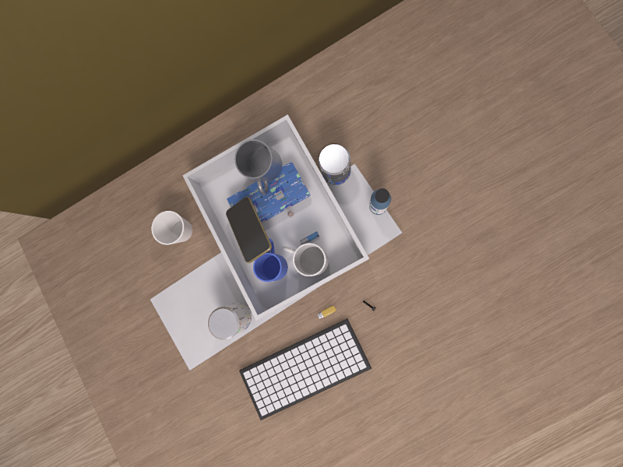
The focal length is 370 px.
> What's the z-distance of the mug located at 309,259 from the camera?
927 millimetres
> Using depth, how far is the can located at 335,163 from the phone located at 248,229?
256 millimetres
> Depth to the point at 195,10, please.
786 millimetres
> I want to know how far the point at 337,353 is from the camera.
894 millimetres
